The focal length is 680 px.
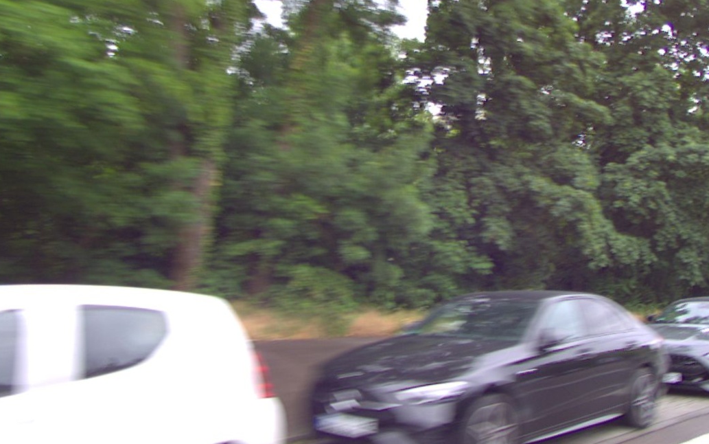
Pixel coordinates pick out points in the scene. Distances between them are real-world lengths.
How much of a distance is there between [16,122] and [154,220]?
3.27m

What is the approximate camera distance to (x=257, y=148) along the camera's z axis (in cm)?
1372

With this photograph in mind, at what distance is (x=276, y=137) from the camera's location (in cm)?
1412

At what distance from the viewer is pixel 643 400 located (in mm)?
7263

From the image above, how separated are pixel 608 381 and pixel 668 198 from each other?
16.3 m

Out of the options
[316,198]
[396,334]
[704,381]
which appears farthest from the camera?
[316,198]

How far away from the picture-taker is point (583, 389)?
6407mm

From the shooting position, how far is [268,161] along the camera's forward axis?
13.7 m

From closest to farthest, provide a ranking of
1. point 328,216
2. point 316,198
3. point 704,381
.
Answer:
1. point 704,381
2. point 316,198
3. point 328,216

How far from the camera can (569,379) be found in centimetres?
626

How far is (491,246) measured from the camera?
1950cm

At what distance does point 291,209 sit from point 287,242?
103 cm

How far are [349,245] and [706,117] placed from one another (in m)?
18.4

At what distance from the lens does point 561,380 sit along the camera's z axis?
19.4 feet

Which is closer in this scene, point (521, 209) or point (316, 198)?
point (316, 198)

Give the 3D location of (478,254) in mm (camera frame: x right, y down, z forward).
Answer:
(3425, 885, 19125)

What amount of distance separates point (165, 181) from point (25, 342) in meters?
7.77

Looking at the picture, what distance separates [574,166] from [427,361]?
16381mm

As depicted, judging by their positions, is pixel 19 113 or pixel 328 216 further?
pixel 328 216

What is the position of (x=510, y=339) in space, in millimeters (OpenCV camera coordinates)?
(1413, 1030, 6209)

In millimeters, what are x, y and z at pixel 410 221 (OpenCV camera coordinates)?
(1159, 5, 14307)

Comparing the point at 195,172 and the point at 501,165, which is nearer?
the point at 195,172

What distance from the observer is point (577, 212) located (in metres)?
17.6
